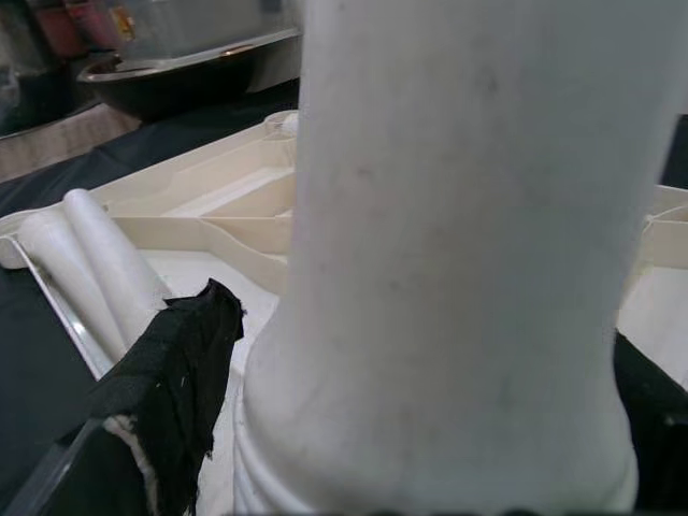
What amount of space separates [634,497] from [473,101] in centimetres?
6.0

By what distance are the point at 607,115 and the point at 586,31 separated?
1.1 cm

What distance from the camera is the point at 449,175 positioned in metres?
0.060

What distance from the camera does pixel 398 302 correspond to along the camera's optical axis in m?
0.063

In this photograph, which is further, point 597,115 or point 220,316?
point 220,316

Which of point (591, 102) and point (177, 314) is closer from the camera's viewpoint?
point (591, 102)

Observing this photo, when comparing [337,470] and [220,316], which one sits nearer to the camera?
[337,470]

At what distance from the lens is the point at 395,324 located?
0.205 ft

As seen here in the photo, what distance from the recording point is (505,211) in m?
0.061

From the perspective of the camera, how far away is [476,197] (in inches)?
2.38

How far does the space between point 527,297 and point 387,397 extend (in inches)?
0.93

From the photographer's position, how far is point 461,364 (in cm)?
5.8

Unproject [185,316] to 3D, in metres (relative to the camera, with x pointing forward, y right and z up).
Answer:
(0.079, -0.030, -0.011)

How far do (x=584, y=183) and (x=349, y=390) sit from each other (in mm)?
44

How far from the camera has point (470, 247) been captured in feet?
0.201

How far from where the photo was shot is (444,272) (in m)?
0.062

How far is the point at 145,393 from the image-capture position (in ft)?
0.198

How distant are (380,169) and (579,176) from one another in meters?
0.028

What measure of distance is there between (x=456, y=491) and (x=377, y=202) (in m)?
0.040

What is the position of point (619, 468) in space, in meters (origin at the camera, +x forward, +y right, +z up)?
(0.061, 0.037, -0.029)

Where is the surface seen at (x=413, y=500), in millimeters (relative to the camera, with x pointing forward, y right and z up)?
(57, 8, -32)
